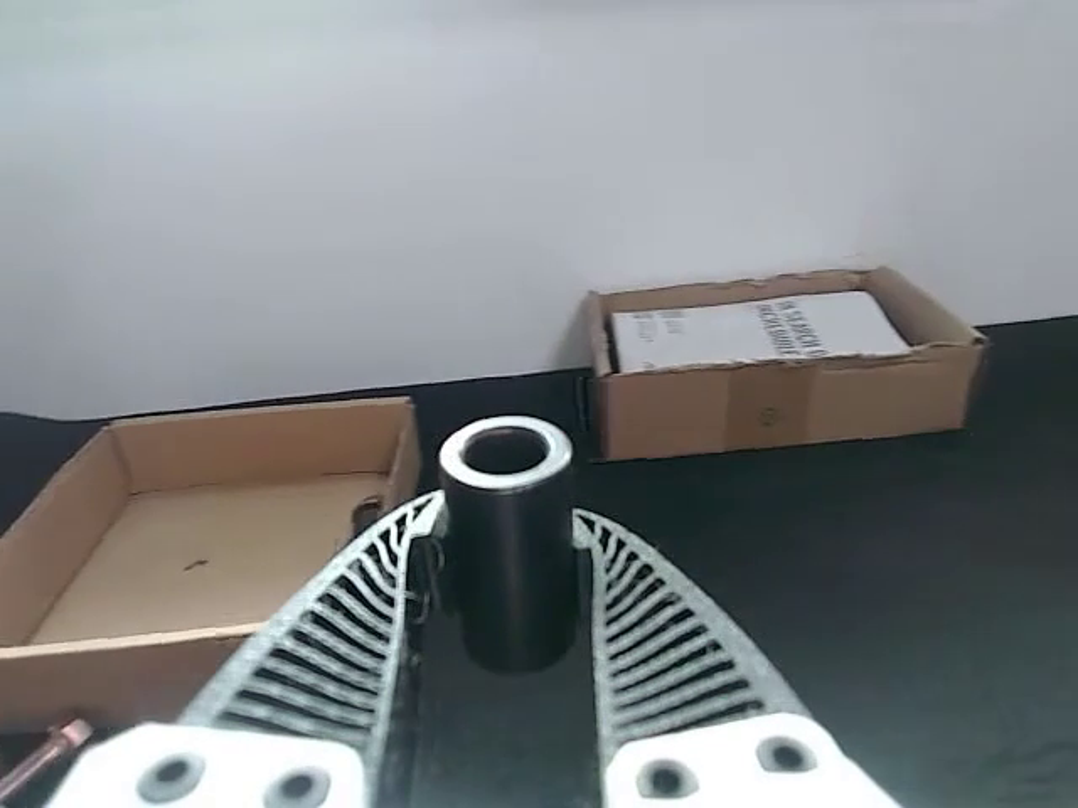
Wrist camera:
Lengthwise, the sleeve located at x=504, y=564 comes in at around 0.042 m.
